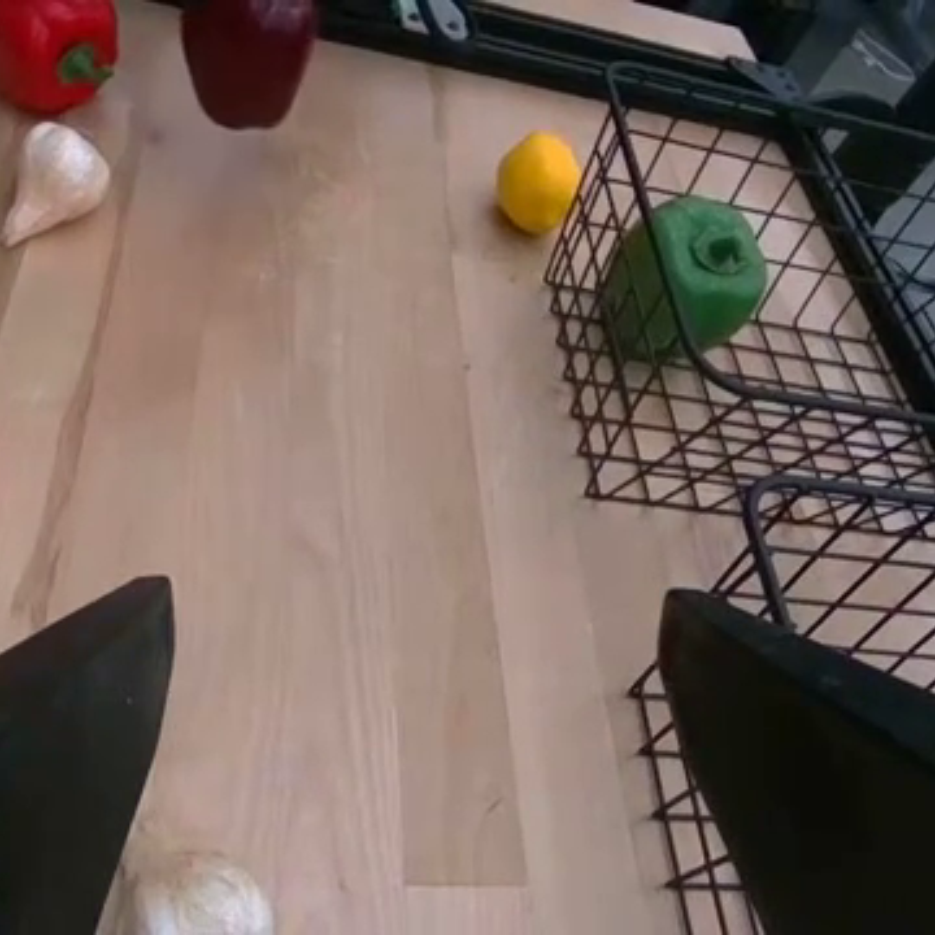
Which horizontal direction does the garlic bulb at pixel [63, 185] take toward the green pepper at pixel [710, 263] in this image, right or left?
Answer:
right
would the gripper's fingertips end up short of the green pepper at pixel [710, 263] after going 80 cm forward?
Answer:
no
